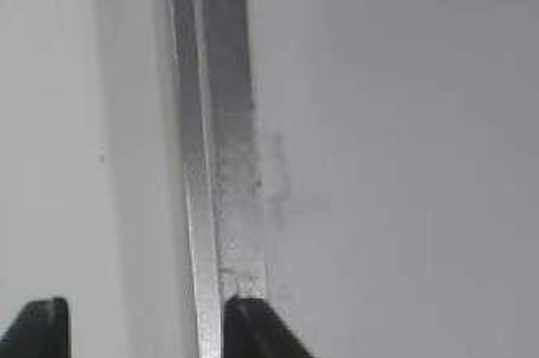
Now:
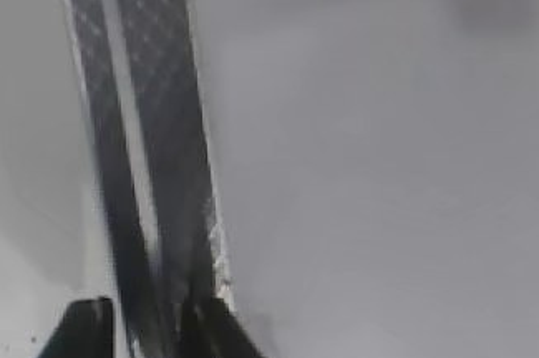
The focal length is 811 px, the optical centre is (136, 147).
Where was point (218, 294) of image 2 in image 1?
on the gripper
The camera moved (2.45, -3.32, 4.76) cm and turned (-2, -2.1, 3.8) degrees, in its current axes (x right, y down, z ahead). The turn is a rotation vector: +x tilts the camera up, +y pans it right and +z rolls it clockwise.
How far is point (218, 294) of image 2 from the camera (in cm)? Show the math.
Same point in image 1: it moves with the camera, so can't triangulate
Depth ≈ 11.8 cm
